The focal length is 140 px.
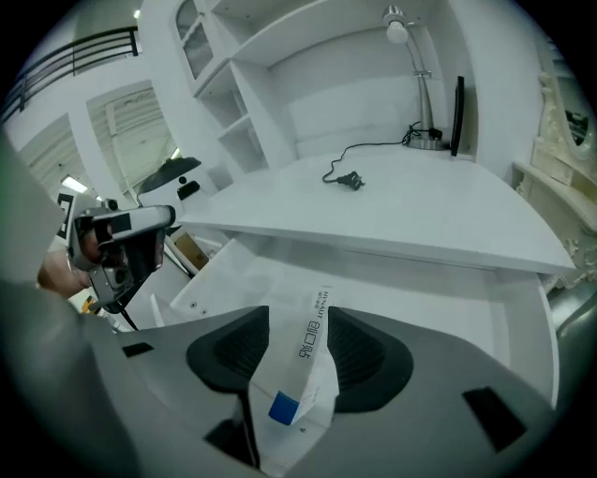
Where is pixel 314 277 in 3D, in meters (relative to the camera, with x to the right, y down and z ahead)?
(0.030, 0.073, 0.259)

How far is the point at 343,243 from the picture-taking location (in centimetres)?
14.7

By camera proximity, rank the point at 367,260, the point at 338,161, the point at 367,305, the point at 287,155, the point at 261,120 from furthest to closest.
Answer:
the point at 287,155, the point at 261,120, the point at 338,161, the point at 367,260, the point at 367,305

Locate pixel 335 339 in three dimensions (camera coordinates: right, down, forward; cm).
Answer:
(2.5, 7.0, 8.5)

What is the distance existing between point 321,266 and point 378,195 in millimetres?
163

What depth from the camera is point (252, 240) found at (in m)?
0.335

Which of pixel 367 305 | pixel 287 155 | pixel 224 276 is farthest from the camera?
pixel 287 155

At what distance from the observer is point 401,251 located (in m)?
0.117

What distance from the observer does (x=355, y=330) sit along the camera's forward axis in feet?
0.211

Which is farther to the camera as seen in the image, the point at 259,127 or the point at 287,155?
the point at 287,155

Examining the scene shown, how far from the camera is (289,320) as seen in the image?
210mm

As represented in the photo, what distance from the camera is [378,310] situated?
181mm

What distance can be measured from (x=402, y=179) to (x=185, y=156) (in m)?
1.857

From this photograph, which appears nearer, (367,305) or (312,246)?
(367,305)

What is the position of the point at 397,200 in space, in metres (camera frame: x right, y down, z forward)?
(0.130, -0.051, 0.160)

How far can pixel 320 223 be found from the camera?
17.0cm

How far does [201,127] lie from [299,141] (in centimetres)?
87.2

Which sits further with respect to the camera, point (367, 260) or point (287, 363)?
point (367, 260)

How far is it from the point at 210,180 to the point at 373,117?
3.548 ft

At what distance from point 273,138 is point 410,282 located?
664 mm

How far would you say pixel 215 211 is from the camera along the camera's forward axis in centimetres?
36.8

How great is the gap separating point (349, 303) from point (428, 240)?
148 millimetres

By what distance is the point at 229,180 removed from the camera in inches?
41.93
